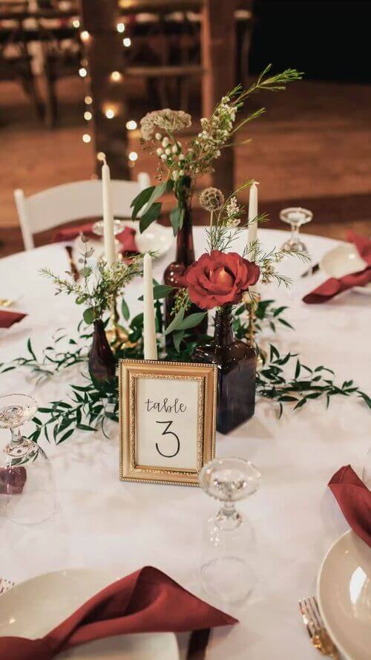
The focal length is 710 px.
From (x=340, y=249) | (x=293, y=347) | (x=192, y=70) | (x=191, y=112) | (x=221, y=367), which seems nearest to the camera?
(x=221, y=367)

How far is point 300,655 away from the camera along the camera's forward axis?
92 cm

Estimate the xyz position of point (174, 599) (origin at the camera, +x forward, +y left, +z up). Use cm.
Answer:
(95, 1, -36)

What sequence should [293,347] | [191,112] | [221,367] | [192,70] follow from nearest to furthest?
[221,367] < [293,347] < [192,70] < [191,112]

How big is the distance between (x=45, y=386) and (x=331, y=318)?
27.2 inches

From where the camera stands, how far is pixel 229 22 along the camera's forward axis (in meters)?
3.64

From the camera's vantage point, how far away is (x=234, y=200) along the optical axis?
121 cm

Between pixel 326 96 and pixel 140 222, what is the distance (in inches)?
229

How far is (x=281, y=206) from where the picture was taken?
435 cm

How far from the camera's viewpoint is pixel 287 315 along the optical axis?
1.70 meters

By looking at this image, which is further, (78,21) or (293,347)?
(78,21)

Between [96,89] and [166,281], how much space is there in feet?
7.45

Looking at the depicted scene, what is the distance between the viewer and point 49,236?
160 inches

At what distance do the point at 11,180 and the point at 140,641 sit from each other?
435cm

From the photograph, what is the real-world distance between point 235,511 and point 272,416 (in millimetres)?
388

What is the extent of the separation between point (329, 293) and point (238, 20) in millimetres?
4343

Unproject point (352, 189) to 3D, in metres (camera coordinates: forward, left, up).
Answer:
(4.68, -1.10, 0.92)

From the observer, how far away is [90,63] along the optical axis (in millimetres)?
3393

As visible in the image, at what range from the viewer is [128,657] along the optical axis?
912 mm

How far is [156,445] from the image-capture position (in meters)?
1.18

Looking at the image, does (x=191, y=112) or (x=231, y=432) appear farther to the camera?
(x=191, y=112)

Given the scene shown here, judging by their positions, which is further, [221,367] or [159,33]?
[159,33]

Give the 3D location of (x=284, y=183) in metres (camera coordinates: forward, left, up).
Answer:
(4.73, -0.66, 0.97)
